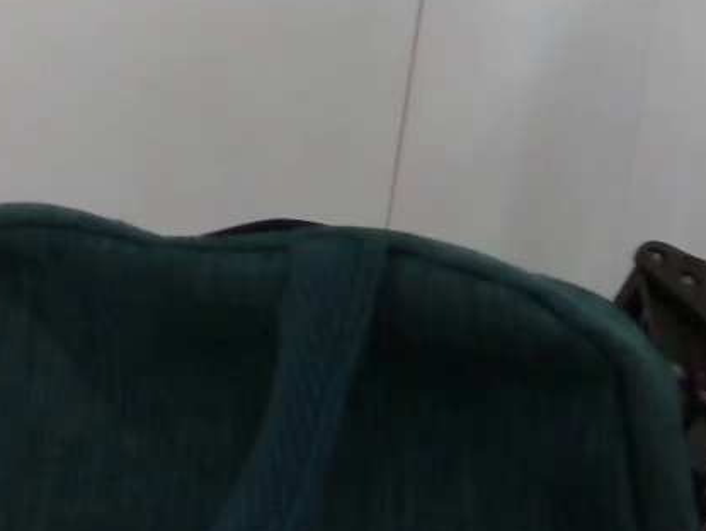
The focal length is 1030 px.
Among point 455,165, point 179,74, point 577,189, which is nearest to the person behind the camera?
point 179,74

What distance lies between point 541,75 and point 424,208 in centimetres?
18.6

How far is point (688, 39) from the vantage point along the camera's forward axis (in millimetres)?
1060

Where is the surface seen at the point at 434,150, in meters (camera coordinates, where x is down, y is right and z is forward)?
(-0.083, 0.059, 0.749)

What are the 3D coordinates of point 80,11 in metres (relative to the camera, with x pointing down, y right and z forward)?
(-0.126, -0.135, 0.512)

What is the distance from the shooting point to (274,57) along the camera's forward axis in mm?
618

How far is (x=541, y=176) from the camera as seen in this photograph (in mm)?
868

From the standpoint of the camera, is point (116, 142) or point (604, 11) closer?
point (116, 142)

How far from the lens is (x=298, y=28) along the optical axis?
631mm

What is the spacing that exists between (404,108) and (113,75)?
0.807 feet

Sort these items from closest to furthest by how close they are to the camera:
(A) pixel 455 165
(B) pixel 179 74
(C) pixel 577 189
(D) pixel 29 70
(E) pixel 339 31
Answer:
(D) pixel 29 70 < (B) pixel 179 74 < (E) pixel 339 31 < (A) pixel 455 165 < (C) pixel 577 189

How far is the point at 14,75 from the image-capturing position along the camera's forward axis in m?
0.488

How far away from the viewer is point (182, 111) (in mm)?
568

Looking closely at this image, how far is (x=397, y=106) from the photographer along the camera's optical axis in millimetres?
711

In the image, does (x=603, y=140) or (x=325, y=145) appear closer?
(x=325, y=145)

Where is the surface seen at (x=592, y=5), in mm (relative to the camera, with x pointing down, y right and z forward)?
(-225, 207, 905)

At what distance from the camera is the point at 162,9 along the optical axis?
0.551m

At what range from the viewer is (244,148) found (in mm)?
606

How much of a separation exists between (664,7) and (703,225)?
0.823ft

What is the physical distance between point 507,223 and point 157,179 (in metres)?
0.360

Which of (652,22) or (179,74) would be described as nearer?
(179,74)

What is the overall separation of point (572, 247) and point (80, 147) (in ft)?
1.706
